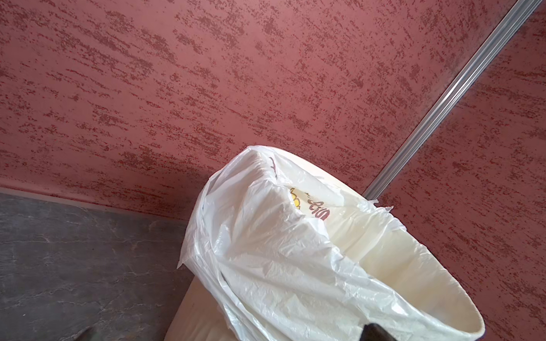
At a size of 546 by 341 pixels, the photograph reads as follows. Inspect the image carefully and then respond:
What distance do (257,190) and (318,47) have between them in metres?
0.450

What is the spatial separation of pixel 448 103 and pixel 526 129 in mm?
186

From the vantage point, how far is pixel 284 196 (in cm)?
21.0

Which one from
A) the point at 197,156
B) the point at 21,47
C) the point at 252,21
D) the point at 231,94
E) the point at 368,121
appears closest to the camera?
the point at 21,47

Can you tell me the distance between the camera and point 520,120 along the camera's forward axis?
783 millimetres

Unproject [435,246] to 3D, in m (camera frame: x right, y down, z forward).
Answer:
(0.459, 0.209, 0.823)

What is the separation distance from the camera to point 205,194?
0.241 m

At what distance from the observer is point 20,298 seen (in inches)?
10.84

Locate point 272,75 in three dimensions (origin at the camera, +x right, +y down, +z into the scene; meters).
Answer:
(-0.007, -0.179, 0.554)

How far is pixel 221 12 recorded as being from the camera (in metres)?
0.447

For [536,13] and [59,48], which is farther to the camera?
[536,13]

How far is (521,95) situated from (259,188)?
884 millimetres

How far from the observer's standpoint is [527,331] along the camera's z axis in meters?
0.663

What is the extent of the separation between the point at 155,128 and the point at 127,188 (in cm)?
14.4

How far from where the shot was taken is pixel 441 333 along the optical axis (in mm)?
188

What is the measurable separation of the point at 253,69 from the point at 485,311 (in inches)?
30.91

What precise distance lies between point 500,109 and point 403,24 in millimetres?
384

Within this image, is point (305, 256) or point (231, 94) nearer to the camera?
point (305, 256)

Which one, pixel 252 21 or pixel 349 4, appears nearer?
pixel 252 21

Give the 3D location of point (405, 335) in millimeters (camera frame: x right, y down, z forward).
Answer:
(88, 105, 185)

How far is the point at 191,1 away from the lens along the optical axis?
417 millimetres

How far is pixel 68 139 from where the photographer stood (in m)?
0.419

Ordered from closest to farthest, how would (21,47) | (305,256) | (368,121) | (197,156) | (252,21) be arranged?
(305,256), (21,47), (252,21), (197,156), (368,121)
